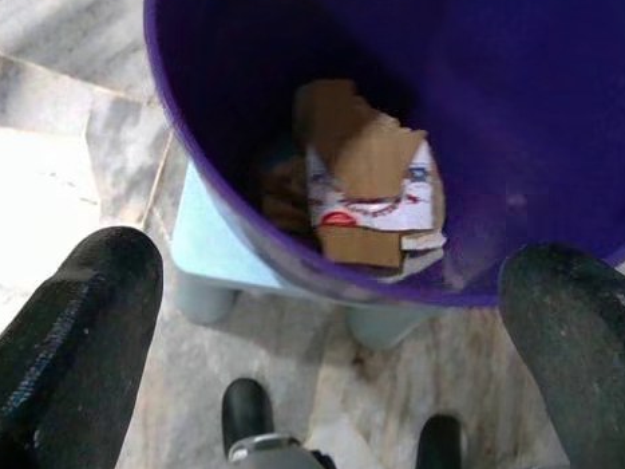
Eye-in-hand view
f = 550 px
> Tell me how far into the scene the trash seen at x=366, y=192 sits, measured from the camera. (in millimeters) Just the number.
485
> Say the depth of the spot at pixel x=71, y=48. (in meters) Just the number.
0.805
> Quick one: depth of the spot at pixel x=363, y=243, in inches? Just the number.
18.7
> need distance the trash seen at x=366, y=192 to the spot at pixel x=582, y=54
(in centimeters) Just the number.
20.3
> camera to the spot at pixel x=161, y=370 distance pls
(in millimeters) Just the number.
696
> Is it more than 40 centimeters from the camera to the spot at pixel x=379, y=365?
Yes
